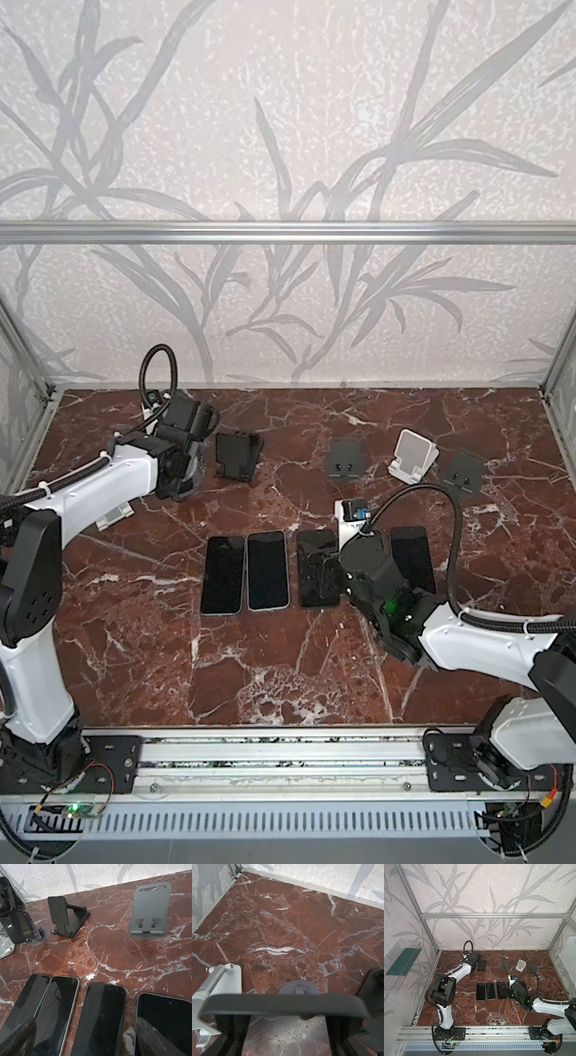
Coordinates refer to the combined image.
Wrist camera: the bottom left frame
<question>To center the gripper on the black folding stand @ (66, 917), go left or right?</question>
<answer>left</answer>
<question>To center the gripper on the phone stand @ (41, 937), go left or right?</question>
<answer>left</answer>
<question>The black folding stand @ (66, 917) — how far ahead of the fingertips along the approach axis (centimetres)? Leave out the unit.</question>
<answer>24.4</answer>
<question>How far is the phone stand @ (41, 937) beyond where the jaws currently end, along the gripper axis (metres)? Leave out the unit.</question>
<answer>0.309</answer>
